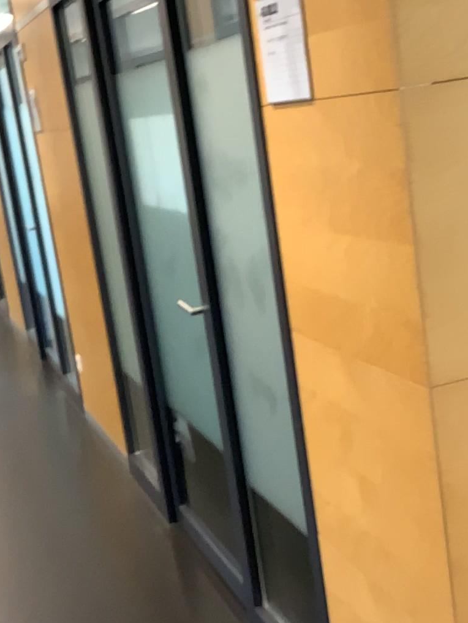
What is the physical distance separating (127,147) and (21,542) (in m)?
1.60

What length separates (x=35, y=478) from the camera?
4.55 meters

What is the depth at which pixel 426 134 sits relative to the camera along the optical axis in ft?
5.24

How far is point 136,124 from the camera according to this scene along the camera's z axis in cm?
340

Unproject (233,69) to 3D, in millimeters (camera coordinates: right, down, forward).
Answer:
(-2, -581, 2359)

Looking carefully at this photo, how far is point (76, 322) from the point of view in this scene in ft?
15.1

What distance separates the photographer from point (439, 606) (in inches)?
69.1

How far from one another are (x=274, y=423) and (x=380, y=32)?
3.92ft

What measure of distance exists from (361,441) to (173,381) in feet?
5.31

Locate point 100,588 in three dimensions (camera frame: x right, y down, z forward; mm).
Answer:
(-464, 959, 3416)

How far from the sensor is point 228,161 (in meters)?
2.46

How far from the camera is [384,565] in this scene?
77.9 inches

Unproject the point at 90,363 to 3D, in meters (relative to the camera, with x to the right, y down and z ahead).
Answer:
(-0.67, 0.24, 4.62)

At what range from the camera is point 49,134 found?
177 inches

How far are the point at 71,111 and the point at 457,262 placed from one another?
2.77m

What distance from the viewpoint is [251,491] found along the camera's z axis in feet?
9.48
